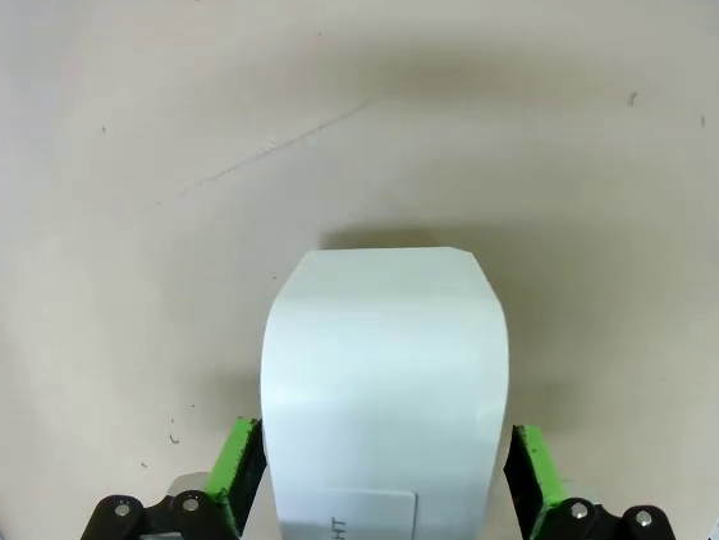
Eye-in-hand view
Tell me the distance between the point at <229, 499> and the point at <517, 18>. Give it in cm.
15.6
What's the distance to the box at <384, 358> from the camera position? Give it in cm.
8.2
Please report the distance between the lens and the point at <141, 82>. Give it in cm.
13.1
Give me the direct distance from the box at <384, 358> to the point at <555, 104>. Give it in cm.
10.1
The point at <229, 499> — depth? Give it in cm.
9.7
Tell me if the point at <397, 435> is nearer to the camera than 5 centimeters. Reply YES or NO.
NO
From where this photo was taken, how far away is the point at <517, 18>? Give it in cm.
12.3
What's the distance to the point at <280, 33> from the camera position? Give it in cm.
12.7
